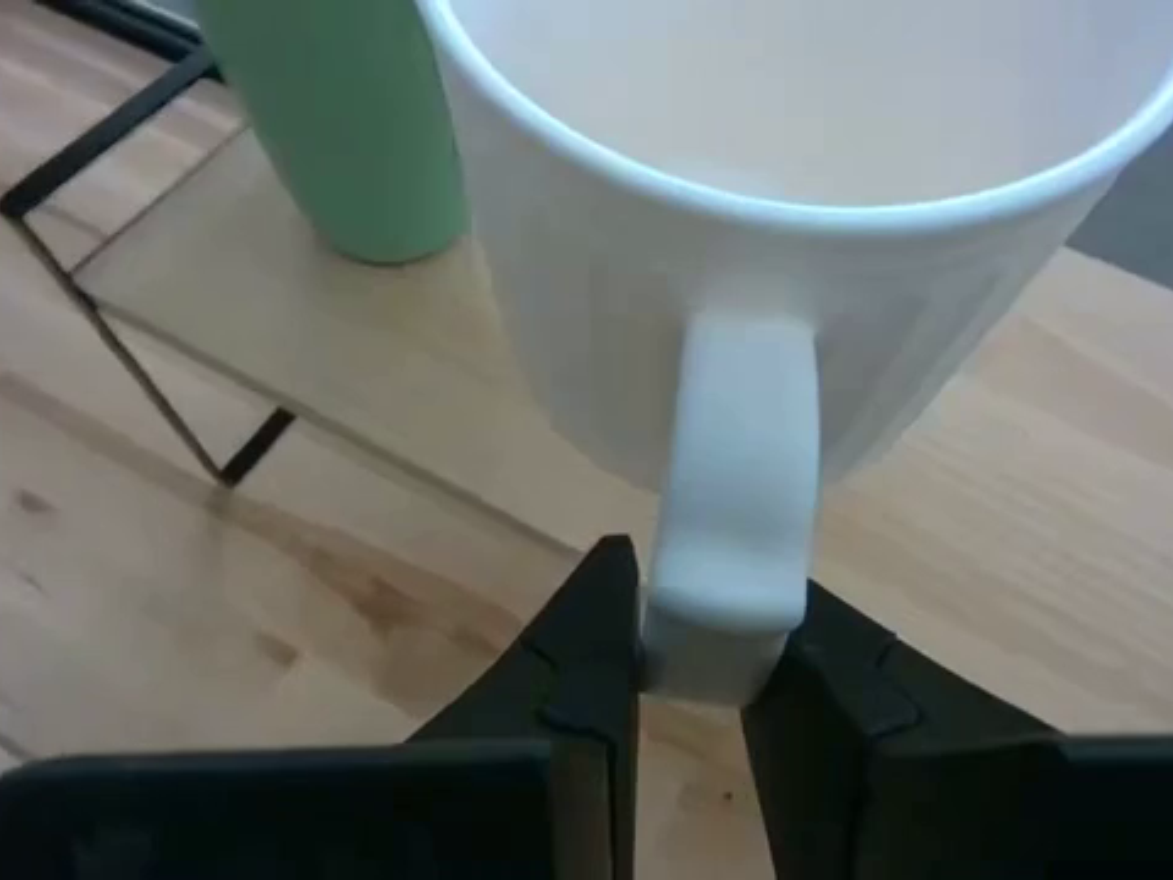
Prompt: For a vector drawn from the green tumbler to the white mug in image coordinates, does its horizontal component point left or right?
(1) right (2) left
Response: 1

Prompt: If a bug swapped left and right in a detector, which object would it wrongly call the right one, the green tumbler or the white mug?
(1) the white mug (2) the green tumbler
Response: 2

